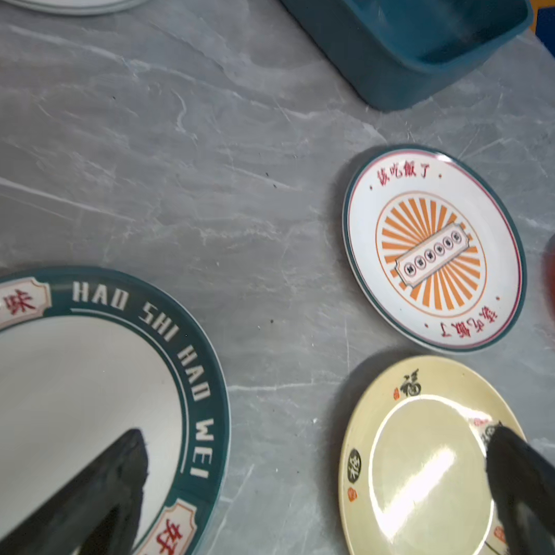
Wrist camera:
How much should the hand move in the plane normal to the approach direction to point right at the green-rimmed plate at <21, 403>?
You'd move 16.2 centimetres left and 6.8 centimetres down.
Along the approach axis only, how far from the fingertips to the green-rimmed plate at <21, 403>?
7.2 centimetres ahead.
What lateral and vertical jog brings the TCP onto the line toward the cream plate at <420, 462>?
Just 7.2 centimetres right and 15.0 centimetres down.
